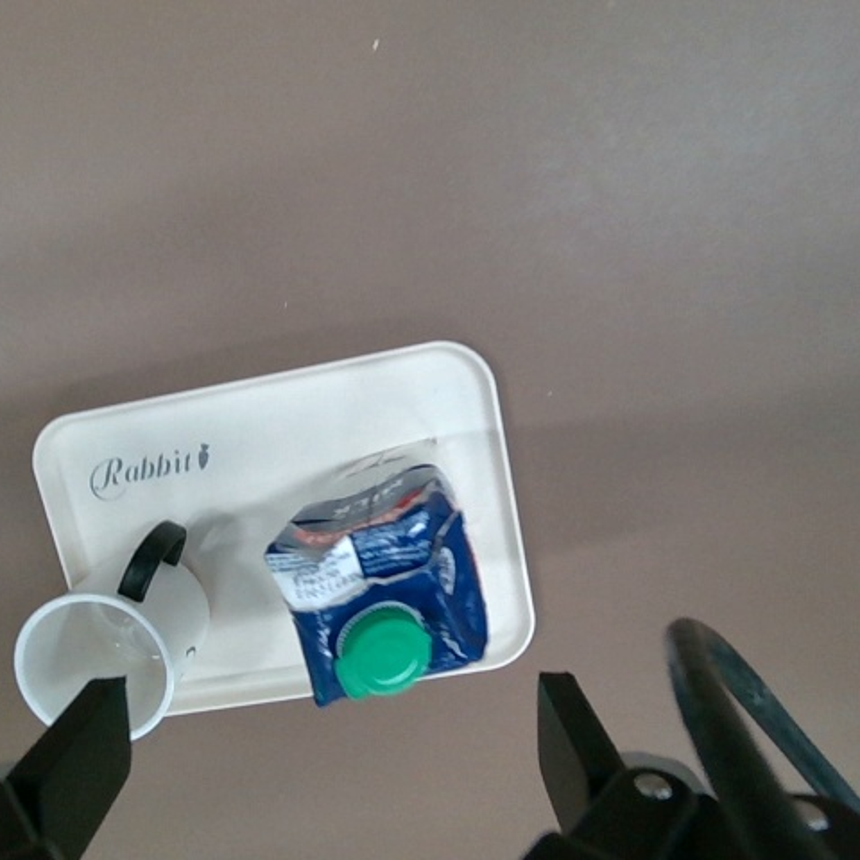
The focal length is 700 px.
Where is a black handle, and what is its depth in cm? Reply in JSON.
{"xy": [165, 538], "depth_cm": 41.4}
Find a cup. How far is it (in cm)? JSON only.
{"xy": [94, 644], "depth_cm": 46.0}
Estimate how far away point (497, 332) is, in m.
0.43
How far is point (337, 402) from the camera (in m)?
0.44
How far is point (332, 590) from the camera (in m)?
0.26
